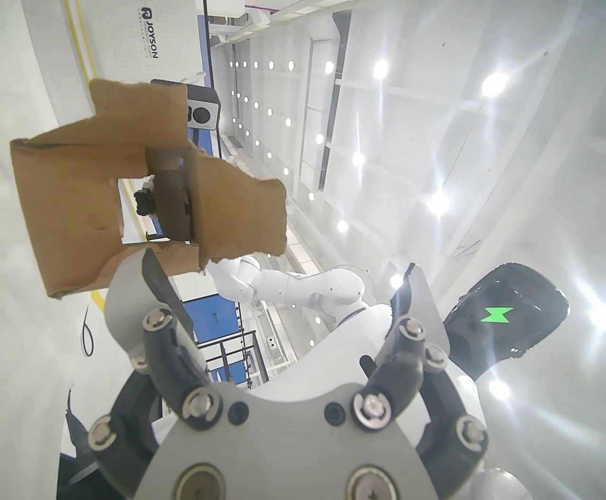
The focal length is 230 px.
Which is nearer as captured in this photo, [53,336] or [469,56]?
[53,336]

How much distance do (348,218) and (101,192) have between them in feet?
17.861

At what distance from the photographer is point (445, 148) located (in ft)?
11.239

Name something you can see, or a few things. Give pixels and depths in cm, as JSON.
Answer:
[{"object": "carton", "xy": [85, 199], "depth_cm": 11.1}]

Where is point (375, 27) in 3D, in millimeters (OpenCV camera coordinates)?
(1484, -3927, 3645)

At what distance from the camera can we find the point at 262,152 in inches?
298.91

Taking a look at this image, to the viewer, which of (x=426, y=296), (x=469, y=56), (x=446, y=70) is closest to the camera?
(x=426, y=296)

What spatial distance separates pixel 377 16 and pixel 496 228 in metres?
3.993

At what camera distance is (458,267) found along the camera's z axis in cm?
379.0

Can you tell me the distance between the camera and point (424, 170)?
370.6 centimetres

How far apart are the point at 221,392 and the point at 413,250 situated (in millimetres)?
4886

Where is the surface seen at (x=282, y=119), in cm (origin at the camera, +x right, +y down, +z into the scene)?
(-18.9, -384.6, 638.4)

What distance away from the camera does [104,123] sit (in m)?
0.092

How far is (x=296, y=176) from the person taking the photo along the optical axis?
6.542 m

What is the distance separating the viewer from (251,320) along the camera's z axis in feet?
18.722

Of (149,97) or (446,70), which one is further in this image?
(446,70)

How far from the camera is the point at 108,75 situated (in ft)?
6.618

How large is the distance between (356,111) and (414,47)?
53.44 inches
